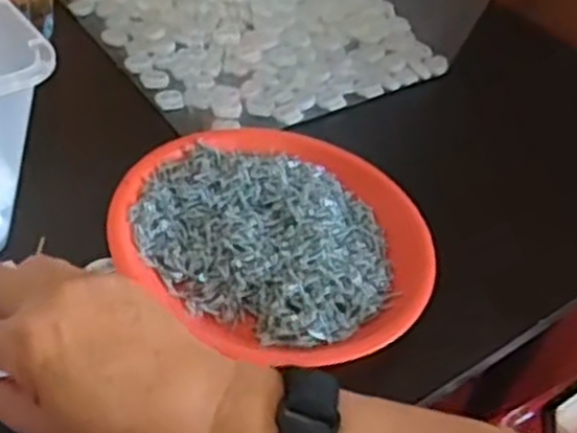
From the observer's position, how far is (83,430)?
0.321m

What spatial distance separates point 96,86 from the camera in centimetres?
64.7

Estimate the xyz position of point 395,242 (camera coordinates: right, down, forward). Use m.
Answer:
(0.063, 0.017, 0.524)

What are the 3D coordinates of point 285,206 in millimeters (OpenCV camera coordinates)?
(-6, -5, 522)

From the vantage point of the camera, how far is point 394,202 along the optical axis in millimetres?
541

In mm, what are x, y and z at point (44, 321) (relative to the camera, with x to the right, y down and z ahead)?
(-104, 45, 326)

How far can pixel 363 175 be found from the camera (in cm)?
55.7

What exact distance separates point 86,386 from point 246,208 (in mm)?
218

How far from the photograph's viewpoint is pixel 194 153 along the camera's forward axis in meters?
0.540

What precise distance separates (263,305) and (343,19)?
0.336m

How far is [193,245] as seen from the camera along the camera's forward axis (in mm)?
494

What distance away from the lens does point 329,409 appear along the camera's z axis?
0.338m

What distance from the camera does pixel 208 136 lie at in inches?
21.98

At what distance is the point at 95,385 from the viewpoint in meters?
0.318
